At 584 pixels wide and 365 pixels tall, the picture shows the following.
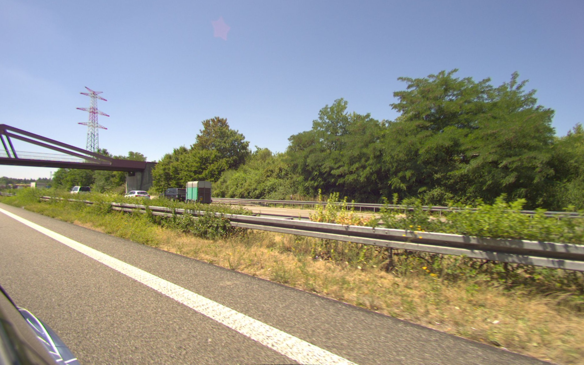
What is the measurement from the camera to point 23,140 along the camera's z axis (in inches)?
2189

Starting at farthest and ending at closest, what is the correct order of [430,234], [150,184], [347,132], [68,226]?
[150,184]
[347,132]
[68,226]
[430,234]

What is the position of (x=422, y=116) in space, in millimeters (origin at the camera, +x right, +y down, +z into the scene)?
(11423, -5351, 25737)

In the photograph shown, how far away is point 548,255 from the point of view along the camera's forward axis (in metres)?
3.65

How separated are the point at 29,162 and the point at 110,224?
54799 millimetres

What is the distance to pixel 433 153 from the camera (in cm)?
2414

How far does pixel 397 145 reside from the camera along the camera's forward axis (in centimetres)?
2605

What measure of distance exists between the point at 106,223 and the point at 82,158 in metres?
55.7

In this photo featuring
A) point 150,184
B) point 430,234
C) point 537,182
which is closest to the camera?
point 430,234

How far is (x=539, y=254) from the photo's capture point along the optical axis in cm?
372

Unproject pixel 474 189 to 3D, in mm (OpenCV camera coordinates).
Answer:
(13553, 592, 22033)

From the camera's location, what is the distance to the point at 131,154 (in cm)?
7928

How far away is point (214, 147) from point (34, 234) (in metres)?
50.9

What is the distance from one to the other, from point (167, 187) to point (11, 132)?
2551 centimetres

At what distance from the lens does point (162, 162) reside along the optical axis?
61.8m

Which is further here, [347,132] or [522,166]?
[347,132]

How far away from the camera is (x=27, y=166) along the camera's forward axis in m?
55.4

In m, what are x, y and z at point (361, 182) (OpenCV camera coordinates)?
(7.06, 0.12, 29.11)

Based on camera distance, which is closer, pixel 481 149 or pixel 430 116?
pixel 481 149

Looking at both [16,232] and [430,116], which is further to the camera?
[430,116]

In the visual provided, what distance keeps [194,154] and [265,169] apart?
649 inches

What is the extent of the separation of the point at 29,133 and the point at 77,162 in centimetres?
808

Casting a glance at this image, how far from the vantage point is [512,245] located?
12.7ft
